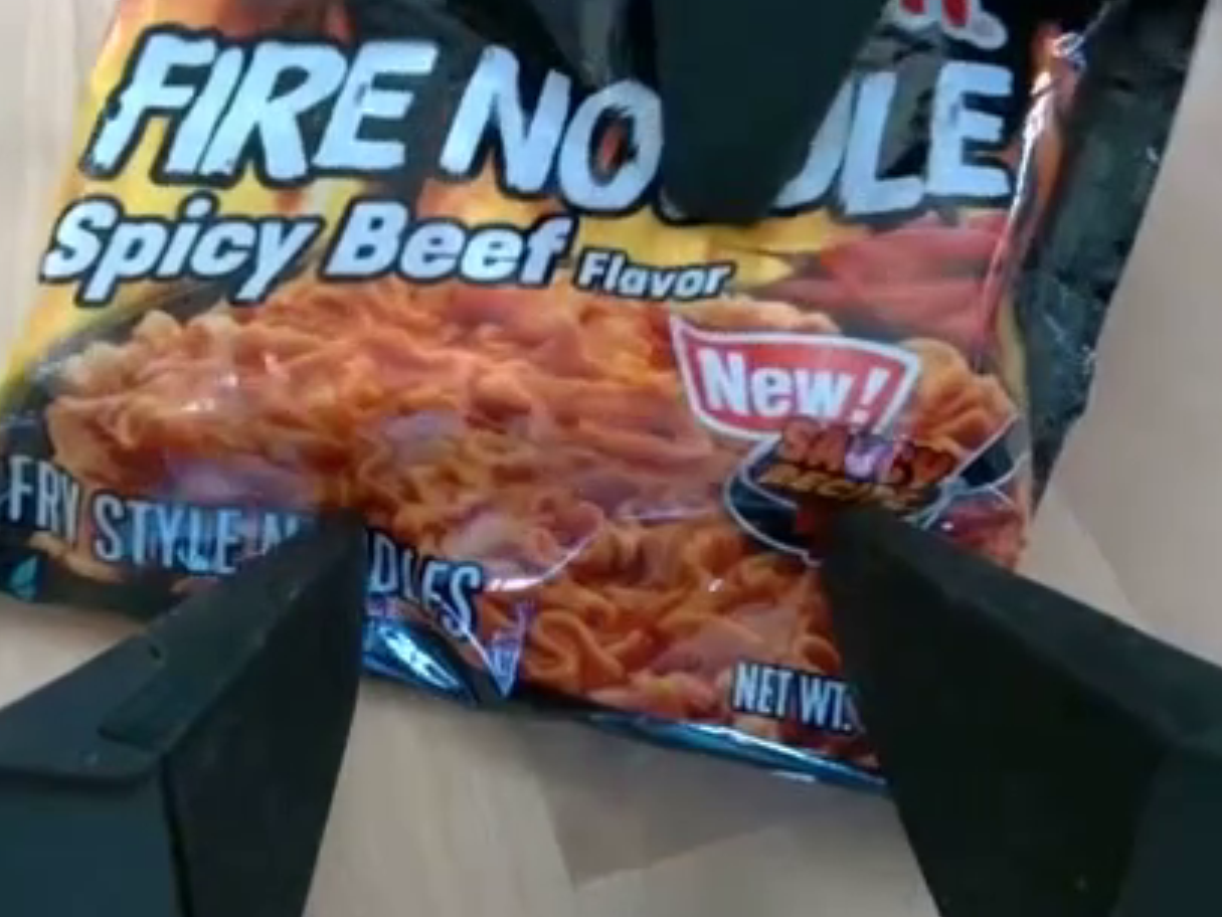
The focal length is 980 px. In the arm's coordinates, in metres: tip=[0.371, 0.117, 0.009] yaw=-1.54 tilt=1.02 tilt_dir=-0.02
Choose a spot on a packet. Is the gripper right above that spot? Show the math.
Packet: at (538, 369)
Spot straight below the gripper: (604, 568)
Gap right in the image ≈ -0.010 m
Gap up in the image ≈ 0.013 m
Image right, in the arm's axes = (cos(yaw), sin(yaw)) = (cos(-1.54), sin(-1.54)) = (0.031, -1.000)
Image up, in the arm's axes = (-sin(yaw), cos(yaw)) = (1.000, 0.031)
Move = gap right × image right + gap up × image up = -0.010 × (0.031, -1.000) + 0.013 × (1.000, 0.031) = (0.013, 0.010) m
Goal = tip + move = (0.371, 0.117) + (0.013, 0.010) = (0.384, 0.127) m
Distance to move = √(0.013² + 0.010²) = 0.016 m
Lined up (within 0.02 m)? 0.016 < 0.02, so yes
